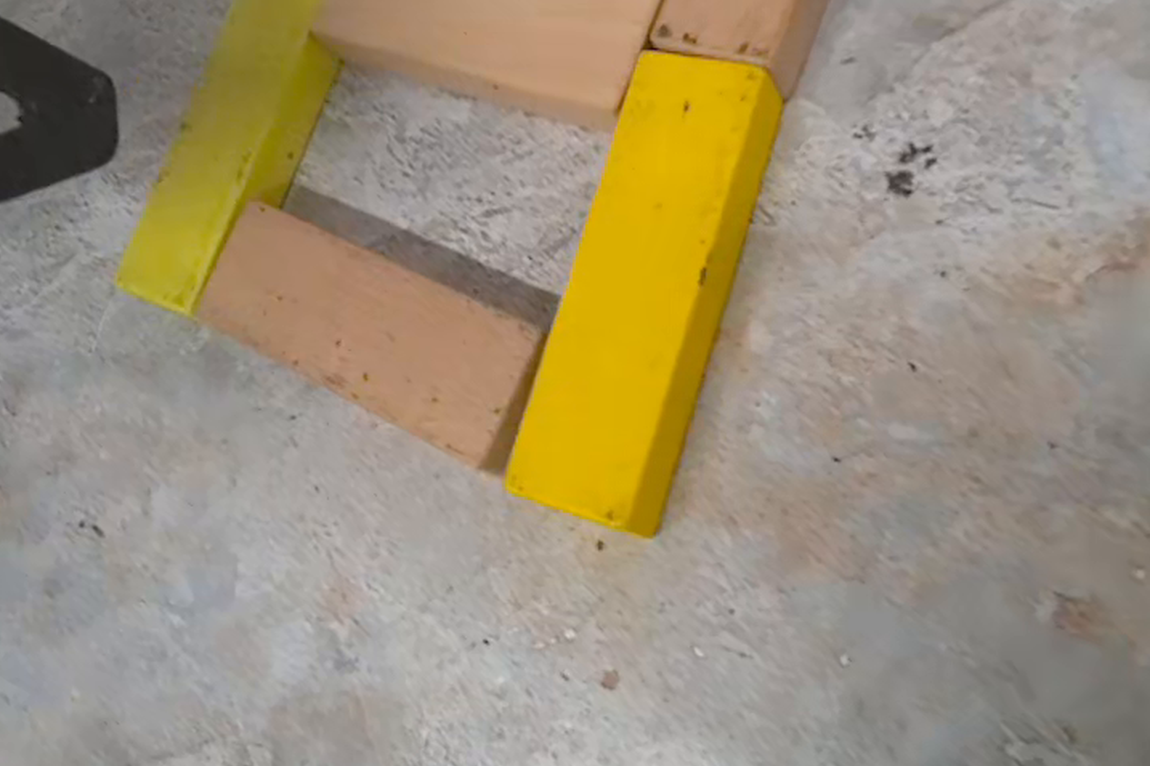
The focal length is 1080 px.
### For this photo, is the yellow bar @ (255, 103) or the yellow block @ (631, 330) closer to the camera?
yellow block

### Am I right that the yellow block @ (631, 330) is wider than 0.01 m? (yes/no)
yes

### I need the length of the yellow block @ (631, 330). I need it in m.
0.090

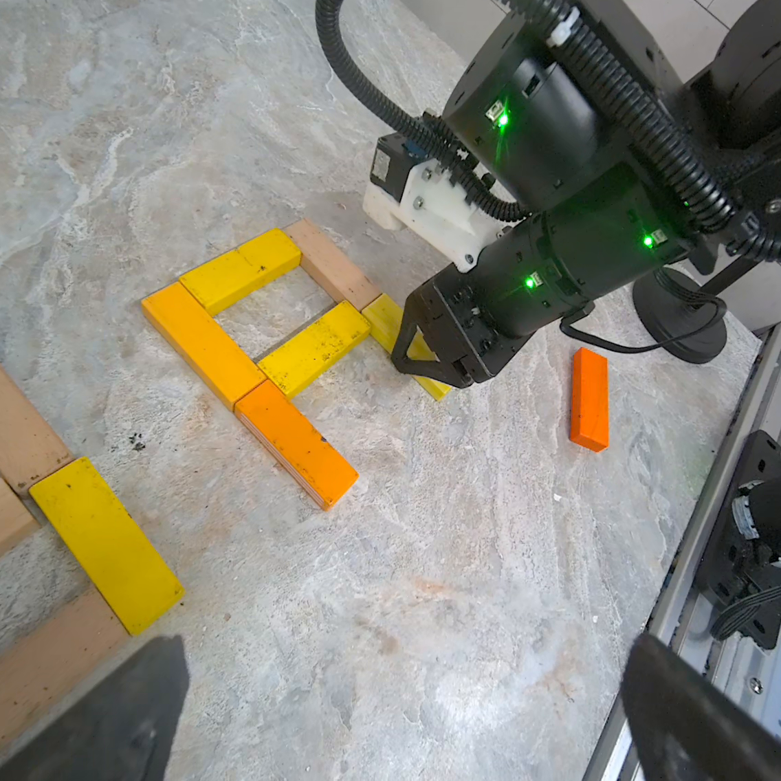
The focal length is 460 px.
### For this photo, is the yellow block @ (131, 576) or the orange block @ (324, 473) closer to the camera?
yellow block

